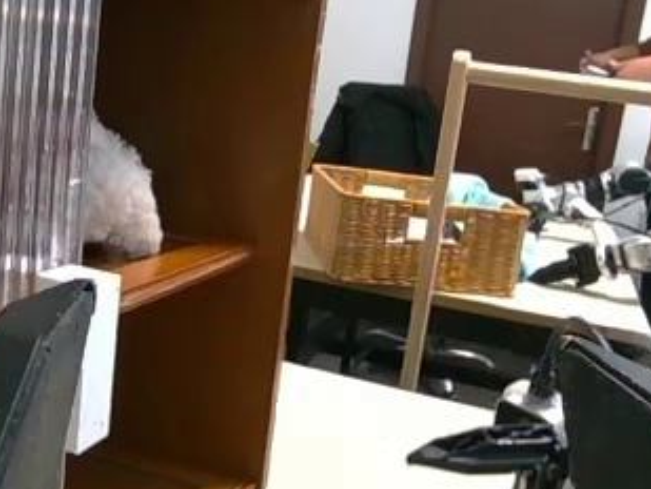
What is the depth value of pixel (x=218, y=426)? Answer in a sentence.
The z-distance from the camera to pixel (x=218, y=426) is 56.2 cm.
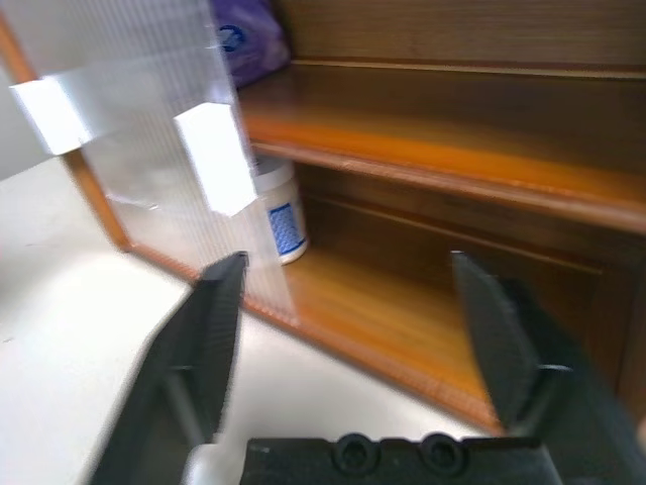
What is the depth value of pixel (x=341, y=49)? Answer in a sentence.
The z-distance from the camera to pixel (x=341, y=49) is 33.2 cm.
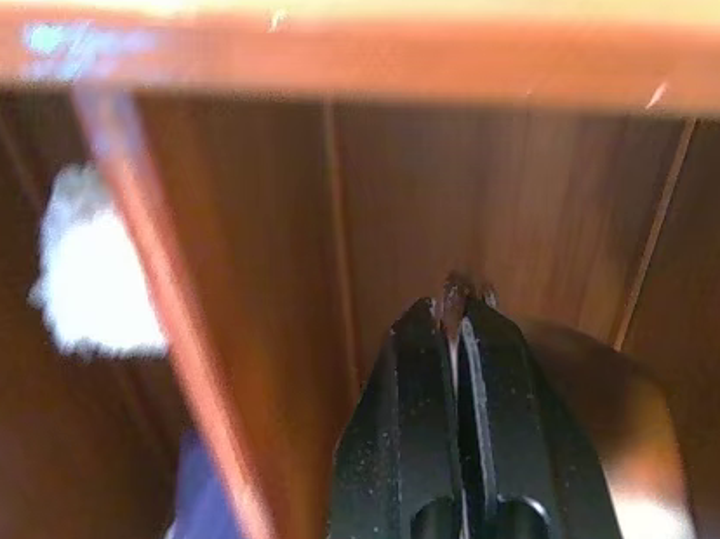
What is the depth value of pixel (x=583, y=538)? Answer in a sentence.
The z-distance from the camera to pixel (x=583, y=538) is 6.6 cm.
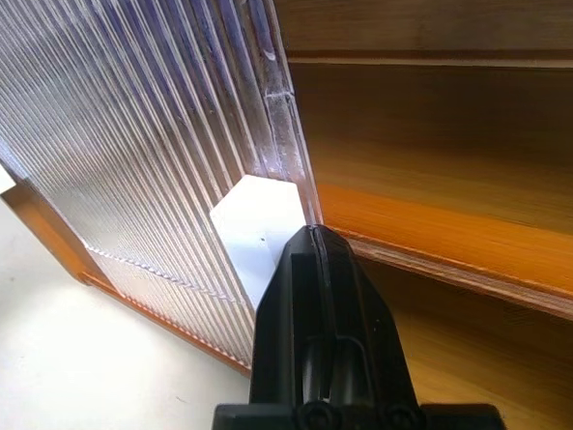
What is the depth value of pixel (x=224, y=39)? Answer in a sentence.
The z-distance from the camera to pixel (x=224, y=39) is 10.3 cm.
